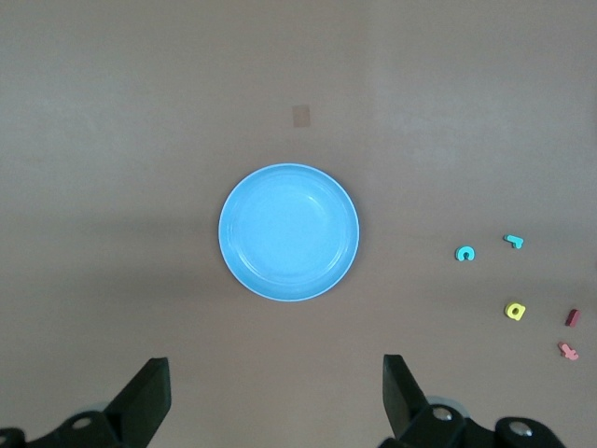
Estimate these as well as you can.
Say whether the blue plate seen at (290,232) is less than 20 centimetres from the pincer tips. No.
